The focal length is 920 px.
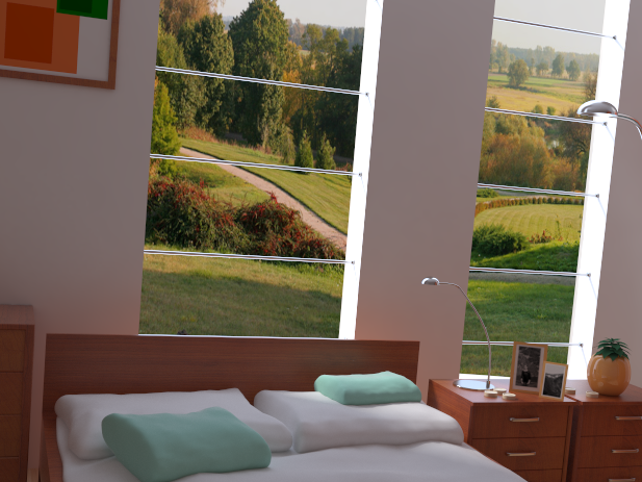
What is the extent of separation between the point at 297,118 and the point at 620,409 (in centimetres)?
305

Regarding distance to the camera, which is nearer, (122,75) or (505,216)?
(122,75)

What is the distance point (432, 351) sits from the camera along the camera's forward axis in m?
4.00

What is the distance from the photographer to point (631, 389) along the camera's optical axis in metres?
3.71

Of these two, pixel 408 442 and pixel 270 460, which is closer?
pixel 270 460

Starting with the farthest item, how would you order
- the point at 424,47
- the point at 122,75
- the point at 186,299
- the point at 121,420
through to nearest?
the point at 186,299
the point at 424,47
the point at 122,75
the point at 121,420

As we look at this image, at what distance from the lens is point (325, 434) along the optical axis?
296 cm

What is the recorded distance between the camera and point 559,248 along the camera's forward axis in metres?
6.07

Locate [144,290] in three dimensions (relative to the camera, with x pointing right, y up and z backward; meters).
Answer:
(-1.07, -0.31, -5.66)

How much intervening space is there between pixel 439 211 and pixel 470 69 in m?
0.62

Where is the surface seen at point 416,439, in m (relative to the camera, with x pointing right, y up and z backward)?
(0.32, -0.67, -3.08)

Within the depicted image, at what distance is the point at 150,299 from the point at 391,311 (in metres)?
2.22

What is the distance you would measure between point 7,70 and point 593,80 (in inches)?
155

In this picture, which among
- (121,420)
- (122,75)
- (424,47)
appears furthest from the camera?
(424,47)

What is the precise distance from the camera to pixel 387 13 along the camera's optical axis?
380cm

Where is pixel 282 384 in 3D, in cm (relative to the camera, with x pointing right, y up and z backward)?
(-15, -55, -353)

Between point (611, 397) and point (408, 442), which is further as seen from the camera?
point (611, 397)

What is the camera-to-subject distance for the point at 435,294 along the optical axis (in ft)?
13.1

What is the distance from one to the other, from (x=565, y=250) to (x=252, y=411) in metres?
3.54

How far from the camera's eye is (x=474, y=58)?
3936mm

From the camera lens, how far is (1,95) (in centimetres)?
337

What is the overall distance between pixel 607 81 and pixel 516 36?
1806 mm

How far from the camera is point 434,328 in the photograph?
13.1 feet
